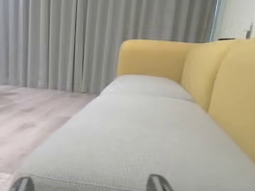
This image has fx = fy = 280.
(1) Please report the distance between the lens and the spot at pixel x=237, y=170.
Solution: 62.8 cm.
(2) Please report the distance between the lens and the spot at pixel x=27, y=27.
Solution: 367.3 cm.
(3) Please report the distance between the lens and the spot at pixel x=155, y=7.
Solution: 357.1 cm.
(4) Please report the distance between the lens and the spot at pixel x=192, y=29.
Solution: 358.4 cm.
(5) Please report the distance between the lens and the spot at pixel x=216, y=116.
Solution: 133.8 cm.
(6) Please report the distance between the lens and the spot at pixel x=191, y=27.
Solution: 357.7 cm.
